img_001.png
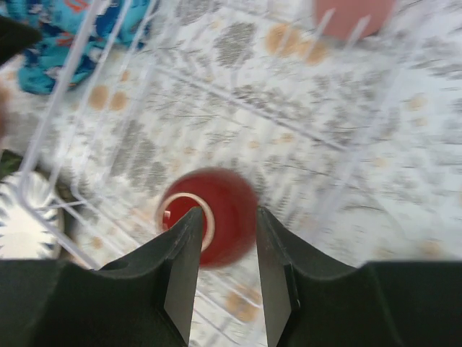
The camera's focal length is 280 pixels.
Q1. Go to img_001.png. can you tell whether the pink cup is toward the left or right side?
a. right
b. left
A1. a

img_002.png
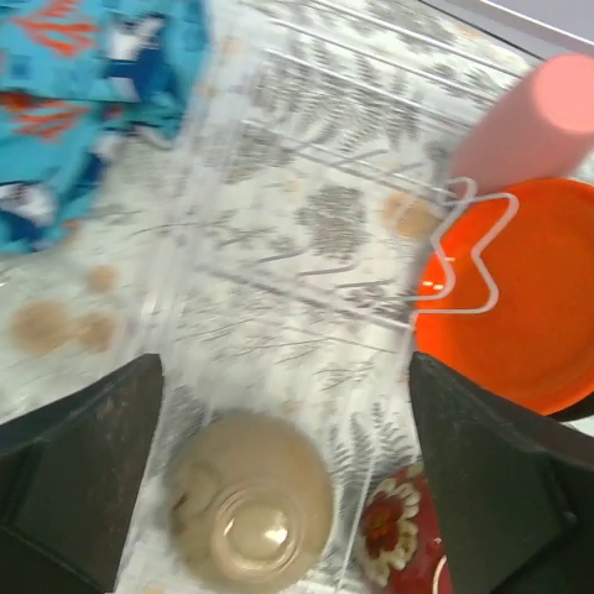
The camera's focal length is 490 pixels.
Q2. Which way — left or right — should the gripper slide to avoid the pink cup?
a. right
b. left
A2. b

